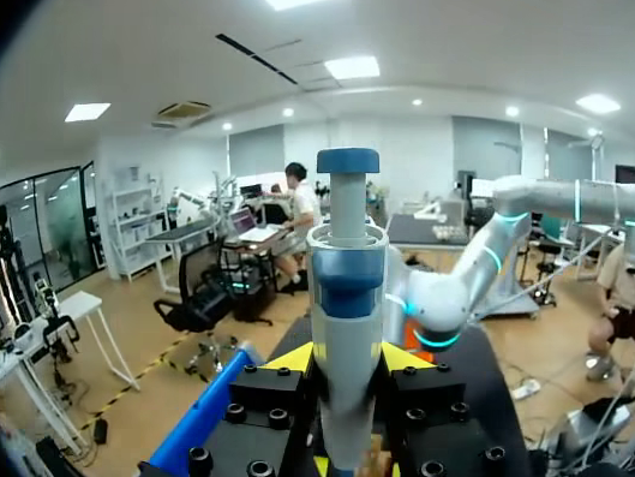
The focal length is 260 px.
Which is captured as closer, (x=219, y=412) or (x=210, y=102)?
(x=219, y=412)

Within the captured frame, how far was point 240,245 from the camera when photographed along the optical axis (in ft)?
6.800

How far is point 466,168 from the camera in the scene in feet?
15.075

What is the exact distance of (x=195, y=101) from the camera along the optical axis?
3.135 metres

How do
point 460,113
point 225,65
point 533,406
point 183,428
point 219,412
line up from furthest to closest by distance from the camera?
point 460,113, point 225,65, point 533,406, point 219,412, point 183,428

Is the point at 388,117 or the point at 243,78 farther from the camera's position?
the point at 388,117

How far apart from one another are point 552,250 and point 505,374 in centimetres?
170.3

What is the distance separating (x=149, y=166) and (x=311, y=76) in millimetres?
3450

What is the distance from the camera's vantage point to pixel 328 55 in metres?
2.316

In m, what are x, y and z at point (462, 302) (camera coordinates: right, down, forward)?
(0.222, 0.098, 0.338)

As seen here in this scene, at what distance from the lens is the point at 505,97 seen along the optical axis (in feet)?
8.658

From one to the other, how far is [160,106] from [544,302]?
5521mm

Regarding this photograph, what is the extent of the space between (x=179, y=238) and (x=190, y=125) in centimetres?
278.2

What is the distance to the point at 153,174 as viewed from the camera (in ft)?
13.668

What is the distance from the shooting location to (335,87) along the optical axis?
134.38 inches

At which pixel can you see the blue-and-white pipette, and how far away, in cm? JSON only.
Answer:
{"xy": [345, 297], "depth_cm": 7.8}

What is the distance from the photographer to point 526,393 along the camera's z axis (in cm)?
95.5

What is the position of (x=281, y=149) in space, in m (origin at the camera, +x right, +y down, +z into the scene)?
(-0.873, -2.082, 5.713)
